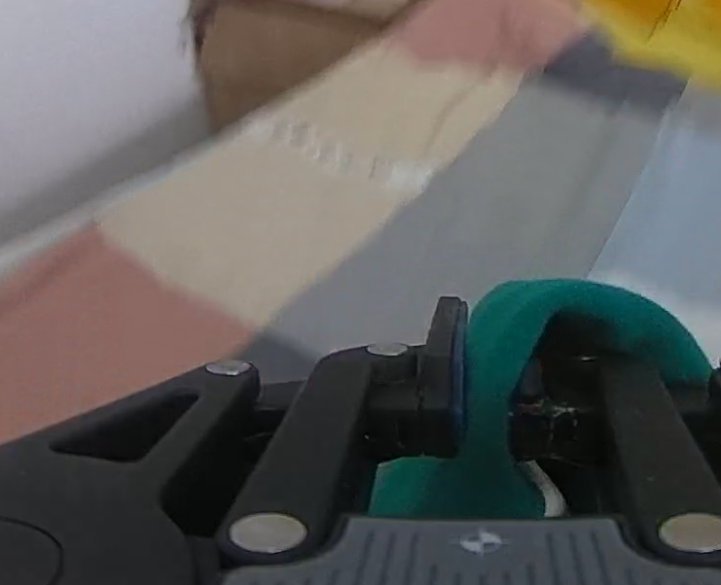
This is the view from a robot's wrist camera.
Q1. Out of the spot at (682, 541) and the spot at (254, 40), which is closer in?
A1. The spot at (682, 541).

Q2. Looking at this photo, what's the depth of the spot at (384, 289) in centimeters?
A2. About 48.5 centimetres.

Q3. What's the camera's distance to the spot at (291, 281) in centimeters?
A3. About 48.9 centimetres.

